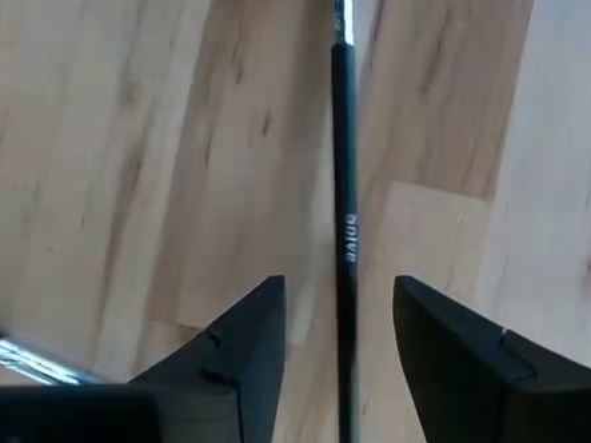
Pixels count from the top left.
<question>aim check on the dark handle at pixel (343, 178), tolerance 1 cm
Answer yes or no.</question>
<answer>no</answer>
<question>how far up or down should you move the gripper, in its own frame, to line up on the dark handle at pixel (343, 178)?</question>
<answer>up by 2.5 cm</answer>
